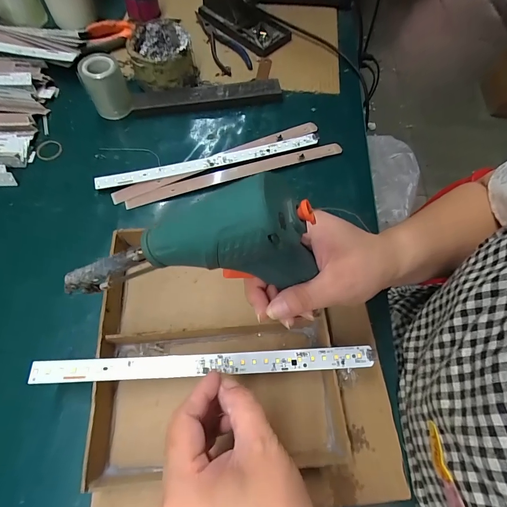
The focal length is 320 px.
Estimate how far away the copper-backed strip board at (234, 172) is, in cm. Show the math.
Opposite edges: (125, 202), (339, 147)
True span ≈ 27.8 cm
Apparent span = √((339 - 125)² + (202 - 147)²) = 221 px
Distance = focal length × true span / apparent span = 320 × 27.8 / 221 = 40.3 cm
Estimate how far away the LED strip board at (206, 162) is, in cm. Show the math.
Opposite edges: (94, 185), (318, 139)
True span ≈ 28.9 cm
Apparent span = √((318 - 94)² + (185 - 139)²) = 229 px
Distance = focal length × true span / apparent span = 320 × 28.9 / 229 = 40.4 cm
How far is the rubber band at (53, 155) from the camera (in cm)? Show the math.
Opposite edges: (35, 150), (62, 150)
True span ≈ 3.6 cm
Apparent span = 62 - 35 = 27 px
Distance = focal length × true span / apparent span = 320 × 3.6 / 27 = 42.7 cm
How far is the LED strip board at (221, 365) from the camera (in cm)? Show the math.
Opposite edges: (30, 373), (373, 356)
True span ≈ 29.3 cm
Apparent span = √((373 - 30)² + (373 - 356)²) = 343 px
Distance = focal length × true span / apparent span = 320 × 29.3 / 343 = 27.3 cm
